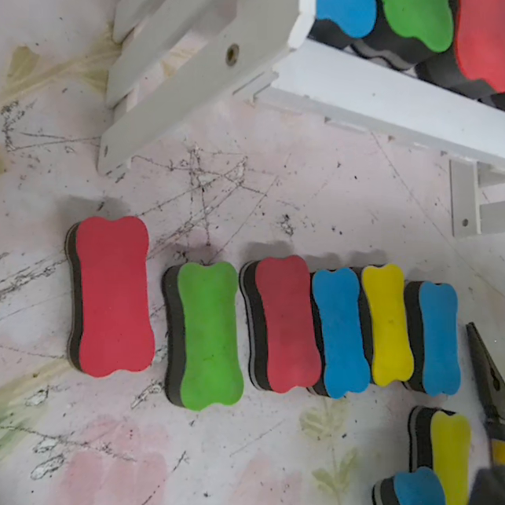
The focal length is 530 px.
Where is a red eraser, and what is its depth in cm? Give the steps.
Position in the image: (112, 344)
Opposite edges: (74, 297), (147, 296)
Span in the image = sqrt((147 - 74)^2 + (297 - 296)^2) = 73 px
Real span: about 3.5 cm
Depth = focal length * real span / span in the image = 530 * 3.5 / 73 = 25.4 cm
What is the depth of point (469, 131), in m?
0.214
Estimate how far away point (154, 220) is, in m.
0.295
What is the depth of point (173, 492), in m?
0.276
